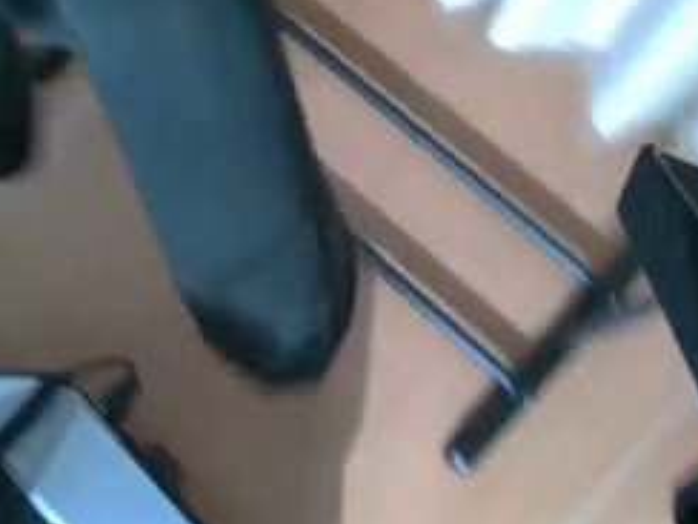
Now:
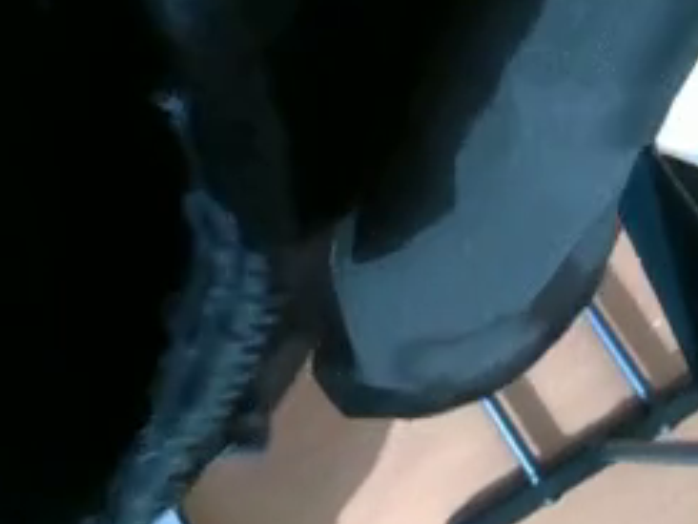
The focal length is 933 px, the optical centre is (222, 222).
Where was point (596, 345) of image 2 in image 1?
[529, 243]
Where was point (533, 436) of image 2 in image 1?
[500, 348]
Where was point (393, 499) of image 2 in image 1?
[389, 443]
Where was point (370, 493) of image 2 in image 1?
[364, 446]
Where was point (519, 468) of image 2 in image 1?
[495, 381]
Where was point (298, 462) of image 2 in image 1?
[289, 433]
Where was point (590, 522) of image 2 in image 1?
[572, 412]
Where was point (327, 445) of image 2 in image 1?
[312, 412]
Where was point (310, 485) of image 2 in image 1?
[307, 454]
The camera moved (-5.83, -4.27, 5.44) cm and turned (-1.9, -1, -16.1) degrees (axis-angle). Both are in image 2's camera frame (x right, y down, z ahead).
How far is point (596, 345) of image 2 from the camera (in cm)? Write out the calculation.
In image 1: (529, 243)
Lens distortion: small
Without the rotation = (529, 243) rotated by (1.9, 1, 16.1) degrees = (533, 299)
Disparity in x = 533 - 596 = -63 px
Pixels from centre = 533 - 222 = 311 px
Depth = (focal length · move right - pixels from centre · move ahead) / disparity = (933 · (-5.83) - 311 · 5.44) / (-63) = (-5439.39 - 1691.84) / (-63) = -7131.23 / (-63) = 113.2 cm
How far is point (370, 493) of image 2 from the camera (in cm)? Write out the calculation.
In image 1: (364, 446)
Lens distortion: small
Without the rotation = (364, 446) rotated by (1.9, 1, 16.1) degrees = (316, 447)
Disparity in x = 316 - 370 = -54 px
Pixels from centre = 316 - 222 = 94 px
Depth = (focal length · move right - pixels from centre · move ahead) / disparity = (933 · (-5.83) - 94 · 5.44) / (-54) = (-5439.39 - 511.36) / (-54) = -5950.75 / (-54) = 110.2 cm
